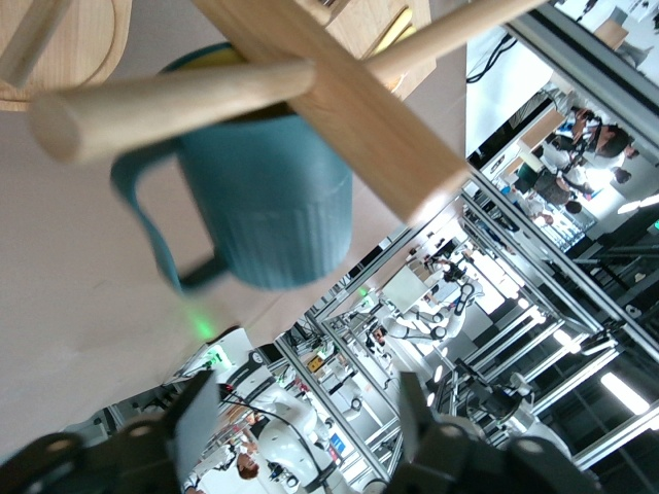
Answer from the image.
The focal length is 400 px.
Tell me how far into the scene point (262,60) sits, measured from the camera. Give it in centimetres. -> roughly 11.9 cm
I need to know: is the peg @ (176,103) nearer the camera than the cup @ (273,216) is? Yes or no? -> yes
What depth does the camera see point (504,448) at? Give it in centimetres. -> roughly 10.6 cm
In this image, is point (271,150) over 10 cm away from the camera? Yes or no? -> yes
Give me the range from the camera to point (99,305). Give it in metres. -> roughly 0.605 m
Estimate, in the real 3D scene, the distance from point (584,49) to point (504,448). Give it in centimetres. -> roughly 55.6 cm
